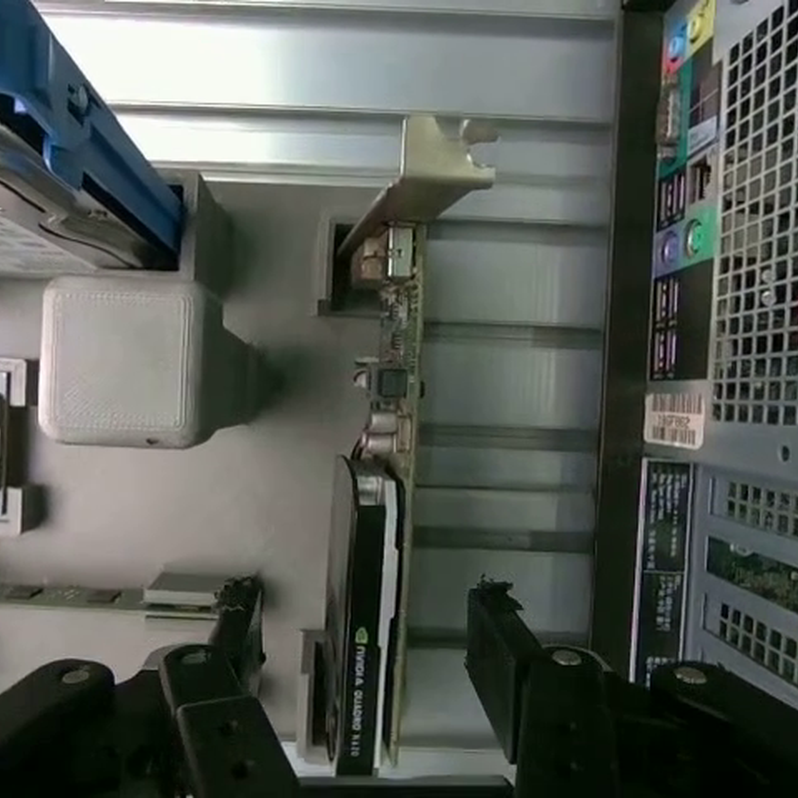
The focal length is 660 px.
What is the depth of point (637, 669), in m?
0.238
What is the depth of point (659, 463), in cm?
23.5
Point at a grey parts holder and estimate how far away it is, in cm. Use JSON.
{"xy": [143, 369], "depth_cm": 10.8}
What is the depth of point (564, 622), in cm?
25.4
